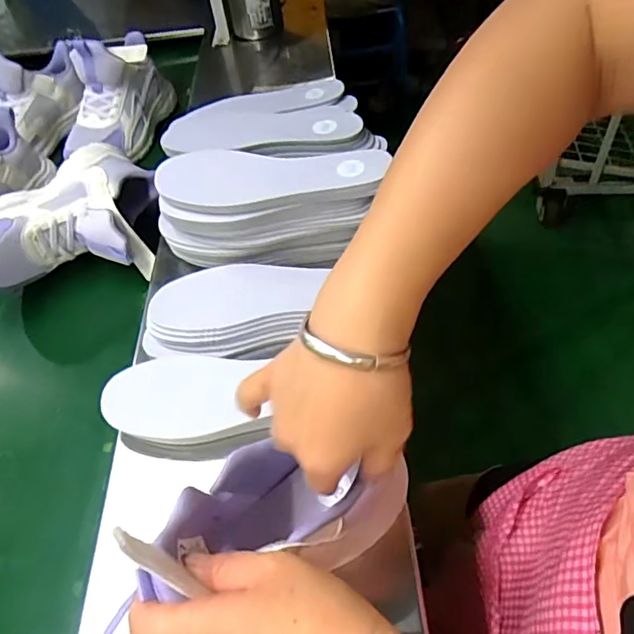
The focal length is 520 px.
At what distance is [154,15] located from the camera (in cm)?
129.3

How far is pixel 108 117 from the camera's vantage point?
76.2cm

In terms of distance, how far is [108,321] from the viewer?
58.6cm

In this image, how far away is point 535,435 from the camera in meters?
1.261

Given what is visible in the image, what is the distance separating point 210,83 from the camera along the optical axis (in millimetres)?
1131

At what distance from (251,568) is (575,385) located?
1237mm

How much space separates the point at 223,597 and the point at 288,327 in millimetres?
284

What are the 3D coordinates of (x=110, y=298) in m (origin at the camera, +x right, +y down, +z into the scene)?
(-0.238, -0.021, 0.603)

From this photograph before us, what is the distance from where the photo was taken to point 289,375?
26.6cm

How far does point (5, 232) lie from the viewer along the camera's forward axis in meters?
0.549

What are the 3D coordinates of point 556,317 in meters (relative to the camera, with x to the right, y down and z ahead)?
(0.600, 0.001, 1.310)

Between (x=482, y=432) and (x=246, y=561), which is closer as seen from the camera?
(x=246, y=561)

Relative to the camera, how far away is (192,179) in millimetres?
513

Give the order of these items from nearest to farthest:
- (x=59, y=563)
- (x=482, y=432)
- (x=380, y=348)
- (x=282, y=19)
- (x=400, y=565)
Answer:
1. (x=380, y=348)
2. (x=59, y=563)
3. (x=400, y=565)
4. (x=282, y=19)
5. (x=482, y=432)

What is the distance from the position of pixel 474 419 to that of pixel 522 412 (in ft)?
0.402

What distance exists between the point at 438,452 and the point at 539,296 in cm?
46.6

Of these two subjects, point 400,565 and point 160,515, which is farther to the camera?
point 400,565

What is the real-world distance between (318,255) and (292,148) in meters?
0.115

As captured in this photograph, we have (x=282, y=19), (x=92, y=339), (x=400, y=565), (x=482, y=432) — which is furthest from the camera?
(x=482, y=432)

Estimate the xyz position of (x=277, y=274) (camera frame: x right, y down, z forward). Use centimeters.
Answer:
(-3.9, -4.3, 51.7)

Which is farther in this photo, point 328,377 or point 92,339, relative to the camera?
point 92,339

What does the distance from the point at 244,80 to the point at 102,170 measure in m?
0.503

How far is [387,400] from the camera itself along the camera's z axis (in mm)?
242
